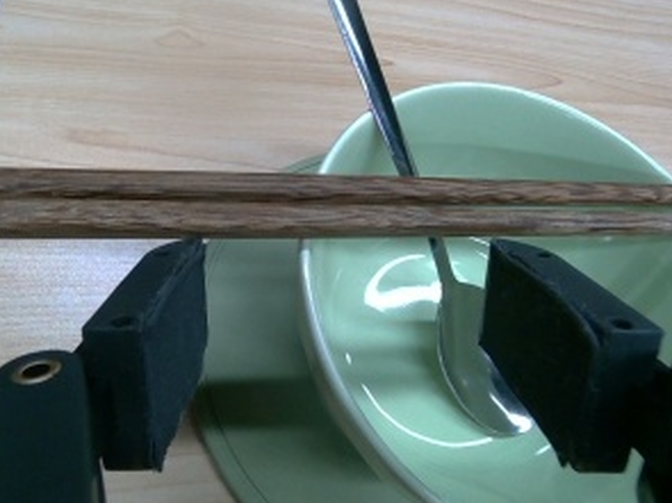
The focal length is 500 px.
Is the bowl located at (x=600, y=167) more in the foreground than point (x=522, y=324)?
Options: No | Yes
No
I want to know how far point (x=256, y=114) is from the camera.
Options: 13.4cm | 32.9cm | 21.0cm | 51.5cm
21.0cm
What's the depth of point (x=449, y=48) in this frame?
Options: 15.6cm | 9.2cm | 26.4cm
26.4cm
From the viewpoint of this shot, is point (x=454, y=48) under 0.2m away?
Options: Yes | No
No
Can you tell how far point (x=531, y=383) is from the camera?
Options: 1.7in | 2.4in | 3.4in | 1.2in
3.4in
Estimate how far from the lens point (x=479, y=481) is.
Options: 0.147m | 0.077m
0.147m
